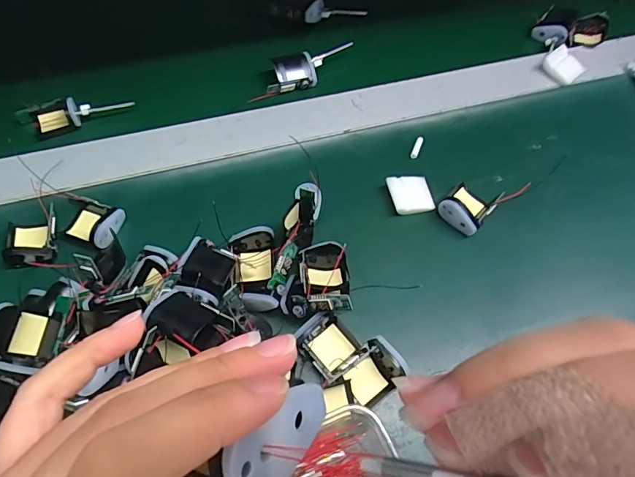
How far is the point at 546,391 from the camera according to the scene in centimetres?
8.2

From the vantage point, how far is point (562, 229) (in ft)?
1.325

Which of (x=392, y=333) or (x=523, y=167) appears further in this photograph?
(x=523, y=167)

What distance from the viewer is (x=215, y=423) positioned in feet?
0.301

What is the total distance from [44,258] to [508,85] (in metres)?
0.457

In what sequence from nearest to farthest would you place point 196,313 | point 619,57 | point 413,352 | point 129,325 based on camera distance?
point 129,325
point 196,313
point 413,352
point 619,57

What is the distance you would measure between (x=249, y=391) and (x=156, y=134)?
363mm

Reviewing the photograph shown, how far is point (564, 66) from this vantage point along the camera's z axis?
1.561 feet

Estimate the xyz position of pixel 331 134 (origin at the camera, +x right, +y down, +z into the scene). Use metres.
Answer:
(0.013, -0.097, 0.426)

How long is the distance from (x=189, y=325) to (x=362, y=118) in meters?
0.263

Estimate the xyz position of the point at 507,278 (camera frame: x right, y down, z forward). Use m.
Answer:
(0.155, 0.033, 0.383)

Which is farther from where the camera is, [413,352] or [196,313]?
[413,352]

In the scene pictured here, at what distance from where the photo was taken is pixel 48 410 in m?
0.124

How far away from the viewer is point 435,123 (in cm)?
44.1

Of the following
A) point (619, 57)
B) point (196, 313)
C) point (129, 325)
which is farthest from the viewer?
point (619, 57)

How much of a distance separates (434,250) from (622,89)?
0.968 ft

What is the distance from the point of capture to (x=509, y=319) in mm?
362

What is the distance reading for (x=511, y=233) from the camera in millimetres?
393

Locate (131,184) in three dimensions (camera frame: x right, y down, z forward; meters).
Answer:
(-0.161, -0.046, 0.380)

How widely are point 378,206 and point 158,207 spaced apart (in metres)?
0.187

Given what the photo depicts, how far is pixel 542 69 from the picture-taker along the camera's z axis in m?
0.476

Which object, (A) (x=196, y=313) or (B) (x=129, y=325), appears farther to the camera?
(A) (x=196, y=313)

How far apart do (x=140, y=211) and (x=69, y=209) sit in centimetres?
5.8
